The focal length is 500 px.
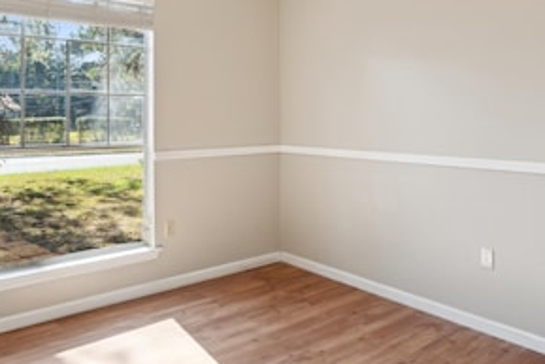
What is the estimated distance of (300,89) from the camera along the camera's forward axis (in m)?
4.18

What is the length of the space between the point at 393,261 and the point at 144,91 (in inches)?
86.1

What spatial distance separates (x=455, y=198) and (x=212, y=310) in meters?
1.76

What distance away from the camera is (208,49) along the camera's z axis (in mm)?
3911

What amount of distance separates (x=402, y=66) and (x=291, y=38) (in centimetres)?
121

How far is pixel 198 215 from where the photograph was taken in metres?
4.03

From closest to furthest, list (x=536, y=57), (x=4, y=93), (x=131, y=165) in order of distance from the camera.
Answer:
1. (x=536, y=57)
2. (x=4, y=93)
3. (x=131, y=165)

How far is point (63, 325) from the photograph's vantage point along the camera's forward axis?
10.9ft

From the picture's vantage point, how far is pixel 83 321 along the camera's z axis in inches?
133

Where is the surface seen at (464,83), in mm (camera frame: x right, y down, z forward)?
(1194, -618, 3003)

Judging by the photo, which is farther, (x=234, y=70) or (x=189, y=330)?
(x=234, y=70)

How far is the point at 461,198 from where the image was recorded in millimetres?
3121

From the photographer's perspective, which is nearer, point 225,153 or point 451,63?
point 451,63

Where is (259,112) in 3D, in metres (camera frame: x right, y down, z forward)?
(-0.11, -0.62, 4.28)

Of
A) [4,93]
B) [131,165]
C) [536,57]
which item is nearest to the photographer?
[536,57]

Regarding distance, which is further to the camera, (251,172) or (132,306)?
(251,172)

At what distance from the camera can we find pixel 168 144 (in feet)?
12.5

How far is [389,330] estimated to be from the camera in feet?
10.4

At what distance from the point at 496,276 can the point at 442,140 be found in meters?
0.87

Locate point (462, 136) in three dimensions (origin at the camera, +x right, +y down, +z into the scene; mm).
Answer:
(1188, -295, 3056)

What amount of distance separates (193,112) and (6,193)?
4.52ft

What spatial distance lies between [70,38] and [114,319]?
185 centimetres

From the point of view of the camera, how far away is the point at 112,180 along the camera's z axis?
369 cm
